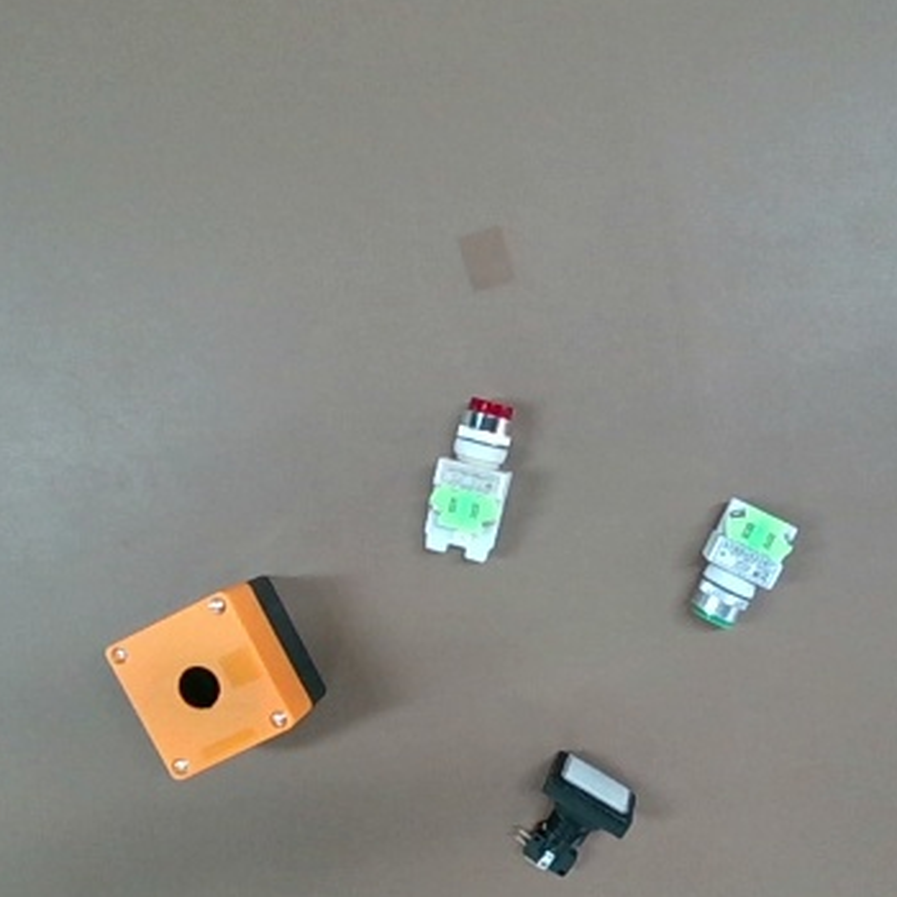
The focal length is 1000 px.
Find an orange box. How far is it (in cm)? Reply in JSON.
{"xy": [221, 675], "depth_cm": 49.4}
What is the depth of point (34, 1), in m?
0.51
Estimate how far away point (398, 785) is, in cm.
56.5
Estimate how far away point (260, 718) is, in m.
0.50
